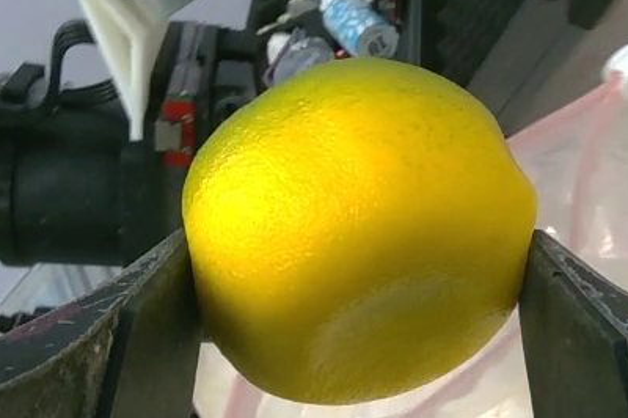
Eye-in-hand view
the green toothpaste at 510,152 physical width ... Not in the image.
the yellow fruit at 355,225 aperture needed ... 6.5 centimetres.
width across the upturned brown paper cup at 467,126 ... No upturned brown paper cup in this image.
